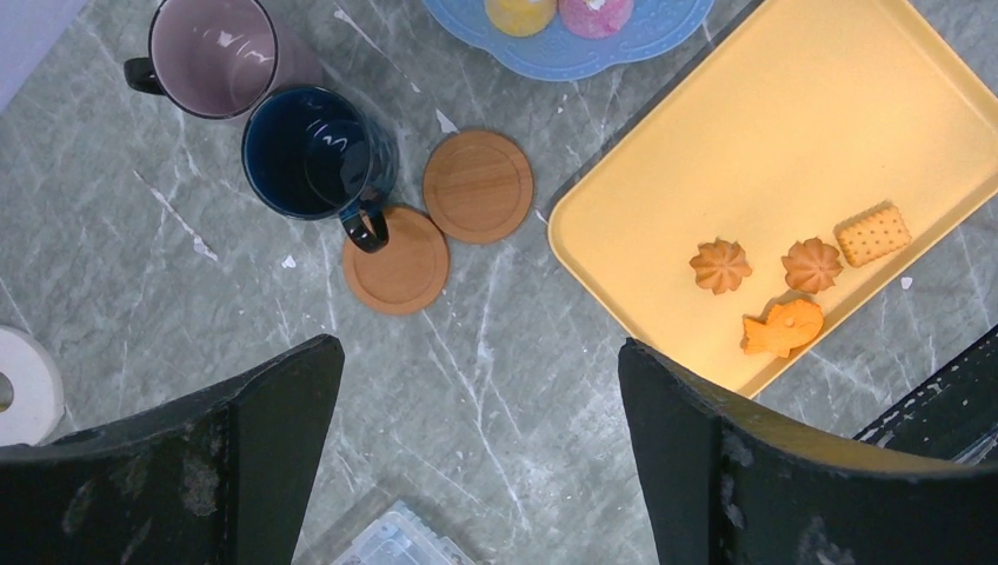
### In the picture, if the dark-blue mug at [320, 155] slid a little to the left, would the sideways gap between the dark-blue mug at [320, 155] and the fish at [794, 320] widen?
Yes.

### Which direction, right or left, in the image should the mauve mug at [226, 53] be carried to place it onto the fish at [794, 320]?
Right.

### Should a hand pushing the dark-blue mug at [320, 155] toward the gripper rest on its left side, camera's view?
Yes.

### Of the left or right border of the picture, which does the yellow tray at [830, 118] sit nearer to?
Right.

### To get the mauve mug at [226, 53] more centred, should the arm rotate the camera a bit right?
No.

